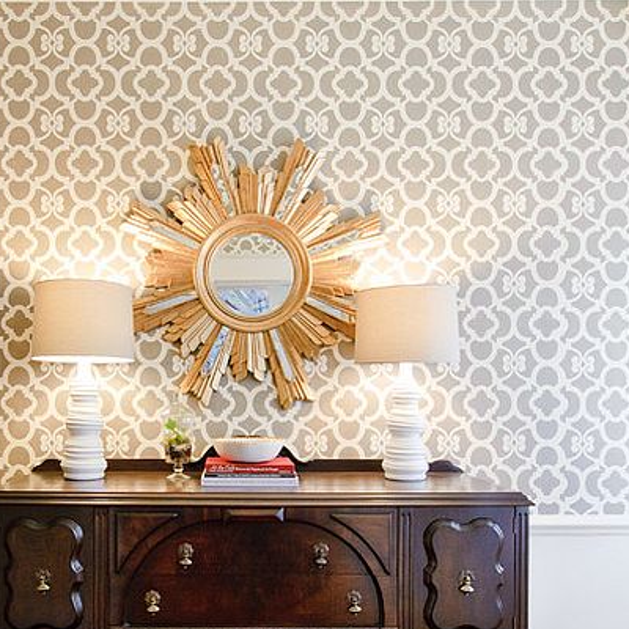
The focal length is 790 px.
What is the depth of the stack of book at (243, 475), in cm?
265.8
